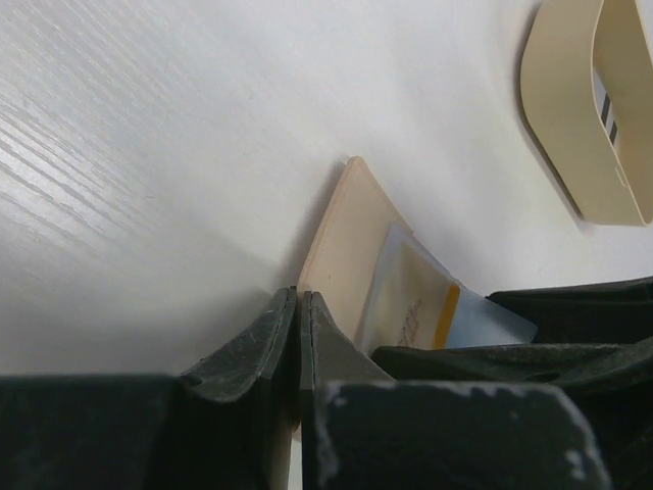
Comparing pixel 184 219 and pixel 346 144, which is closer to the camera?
pixel 184 219

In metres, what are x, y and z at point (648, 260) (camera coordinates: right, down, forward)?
(0.358, 0.018, 0.495)

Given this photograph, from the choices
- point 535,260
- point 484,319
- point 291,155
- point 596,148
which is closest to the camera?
point 291,155

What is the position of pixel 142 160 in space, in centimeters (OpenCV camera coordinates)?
(-5.4, -2.4, 12.7)

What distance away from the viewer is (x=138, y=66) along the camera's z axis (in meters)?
0.125

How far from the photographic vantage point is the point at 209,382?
7.3 cm

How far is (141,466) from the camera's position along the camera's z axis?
0.031 metres

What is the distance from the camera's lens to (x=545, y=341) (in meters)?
0.218

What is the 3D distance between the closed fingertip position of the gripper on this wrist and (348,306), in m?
0.031

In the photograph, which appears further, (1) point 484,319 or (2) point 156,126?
(1) point 484,319

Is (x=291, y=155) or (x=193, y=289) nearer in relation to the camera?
(x=193, y=289)

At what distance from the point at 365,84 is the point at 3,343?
155mm

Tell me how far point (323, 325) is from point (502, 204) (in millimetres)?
197

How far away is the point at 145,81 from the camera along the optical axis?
127 millimetres

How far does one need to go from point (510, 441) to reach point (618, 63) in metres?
0.375

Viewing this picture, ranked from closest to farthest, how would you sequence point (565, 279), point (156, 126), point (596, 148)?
point (156, 126)
point (596, 148)
point (565, 279)

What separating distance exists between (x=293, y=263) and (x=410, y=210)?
0.235 ft

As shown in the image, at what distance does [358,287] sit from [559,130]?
17.3cm

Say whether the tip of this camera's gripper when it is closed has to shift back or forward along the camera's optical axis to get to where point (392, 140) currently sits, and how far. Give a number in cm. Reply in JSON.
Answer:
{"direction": "forward", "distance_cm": 5.0}

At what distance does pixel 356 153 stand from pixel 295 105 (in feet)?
0.114

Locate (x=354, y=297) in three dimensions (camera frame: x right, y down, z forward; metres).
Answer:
(0.011, 0.021, 0.177)

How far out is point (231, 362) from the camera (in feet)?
0.276

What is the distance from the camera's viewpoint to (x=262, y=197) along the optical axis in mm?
155

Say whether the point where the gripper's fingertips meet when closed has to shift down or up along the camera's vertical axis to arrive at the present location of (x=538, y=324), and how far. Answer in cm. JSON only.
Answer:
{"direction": "down", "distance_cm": 2.1}

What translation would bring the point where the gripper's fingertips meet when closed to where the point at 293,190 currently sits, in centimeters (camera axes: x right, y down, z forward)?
(-0.4, -3.8, 1.4)

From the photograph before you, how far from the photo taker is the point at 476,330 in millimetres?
224

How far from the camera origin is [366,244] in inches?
7.13
